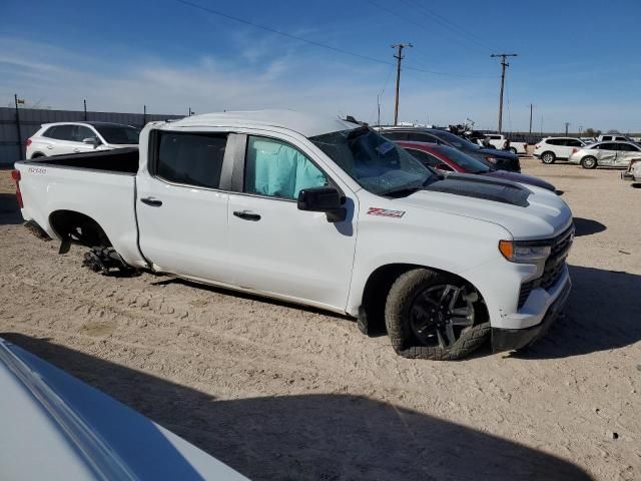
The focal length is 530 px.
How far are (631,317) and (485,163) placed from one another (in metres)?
5.62

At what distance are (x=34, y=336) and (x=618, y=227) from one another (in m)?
9.46

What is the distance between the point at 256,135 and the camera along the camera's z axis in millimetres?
4500

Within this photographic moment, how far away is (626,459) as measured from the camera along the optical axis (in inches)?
116

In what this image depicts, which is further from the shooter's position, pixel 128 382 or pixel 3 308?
pixel 3 308

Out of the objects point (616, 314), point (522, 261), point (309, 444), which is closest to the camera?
point (309, 444)

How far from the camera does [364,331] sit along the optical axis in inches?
170

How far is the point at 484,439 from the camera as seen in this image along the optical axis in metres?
3.13

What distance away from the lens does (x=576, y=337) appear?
4523 mm

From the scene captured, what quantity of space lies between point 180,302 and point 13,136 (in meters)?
21.8

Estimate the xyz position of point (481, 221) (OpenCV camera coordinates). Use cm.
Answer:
(112, -13, 366)

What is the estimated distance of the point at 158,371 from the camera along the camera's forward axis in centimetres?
389

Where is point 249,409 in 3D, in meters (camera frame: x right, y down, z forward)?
(-0.45, 1.08, 3.39)

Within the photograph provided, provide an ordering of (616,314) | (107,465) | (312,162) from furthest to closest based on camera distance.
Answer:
1. (616,314)
2. (312,162)
3. (107,465)

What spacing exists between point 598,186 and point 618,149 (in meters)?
12.2

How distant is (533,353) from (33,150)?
1385 centimetres

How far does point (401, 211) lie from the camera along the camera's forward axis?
3883 millimetres

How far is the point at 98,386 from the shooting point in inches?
143

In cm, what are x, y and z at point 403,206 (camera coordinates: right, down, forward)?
(61, -25, 391)

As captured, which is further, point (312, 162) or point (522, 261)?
point (312, 162)

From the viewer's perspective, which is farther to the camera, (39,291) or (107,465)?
(39,291)

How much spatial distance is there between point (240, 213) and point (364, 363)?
158 cm

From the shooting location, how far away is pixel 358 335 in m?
4.54
